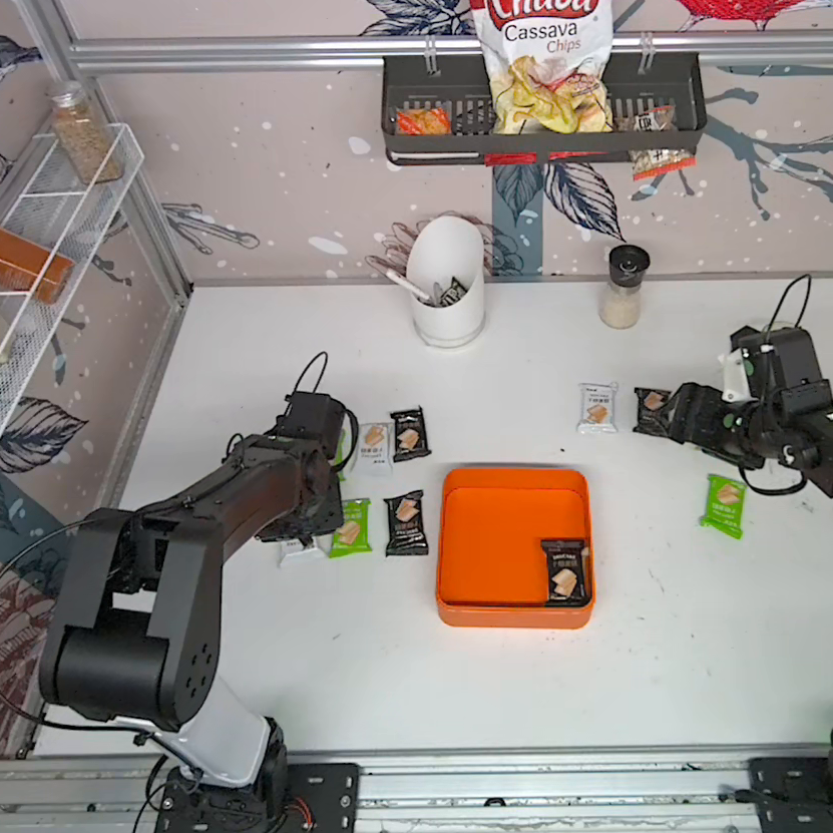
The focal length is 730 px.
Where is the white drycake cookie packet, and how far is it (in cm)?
(599, 399), 105.5 cm
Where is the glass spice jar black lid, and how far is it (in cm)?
(621, 303), 113.4 cm
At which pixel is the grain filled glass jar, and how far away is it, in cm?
(96, 159), 86.3 cm
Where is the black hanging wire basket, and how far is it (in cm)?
(435, 107), 95.4 cm
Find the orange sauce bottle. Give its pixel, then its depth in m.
(0, 255), 0.737 m
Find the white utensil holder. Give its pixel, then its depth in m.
(446, 256), 1.086 m
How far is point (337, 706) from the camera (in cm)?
81.7
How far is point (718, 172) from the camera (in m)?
1.147
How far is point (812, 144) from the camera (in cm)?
111.4
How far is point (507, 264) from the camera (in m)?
1.260
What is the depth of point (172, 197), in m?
1.147
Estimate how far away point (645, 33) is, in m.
0.929
